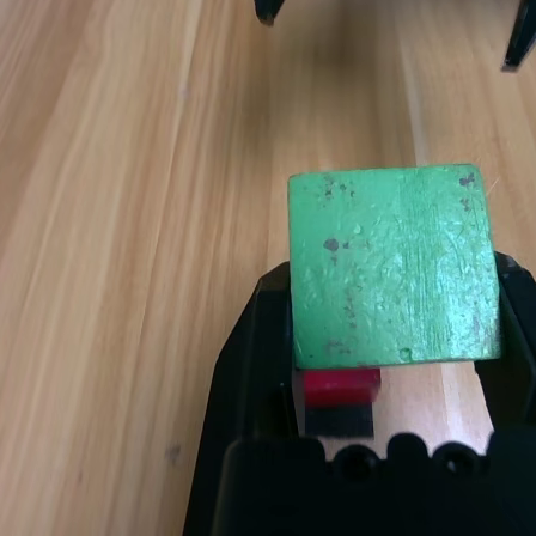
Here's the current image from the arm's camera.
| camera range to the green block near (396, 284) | 95 mm |
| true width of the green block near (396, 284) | 41 mm |
